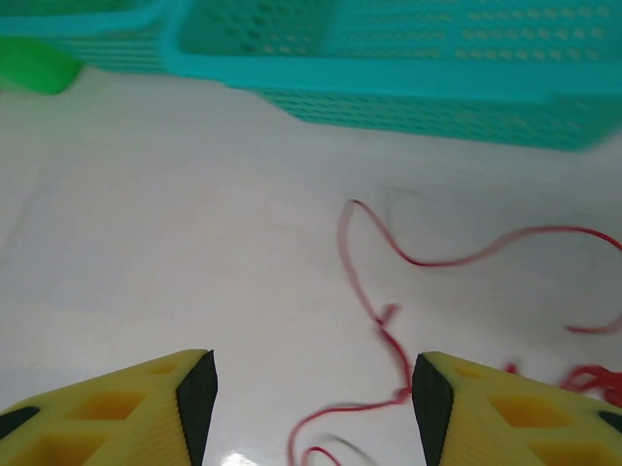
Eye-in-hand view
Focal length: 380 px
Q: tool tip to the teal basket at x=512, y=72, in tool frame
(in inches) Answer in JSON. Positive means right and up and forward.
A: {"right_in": 2.5, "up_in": 2.5, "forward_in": 2.6}
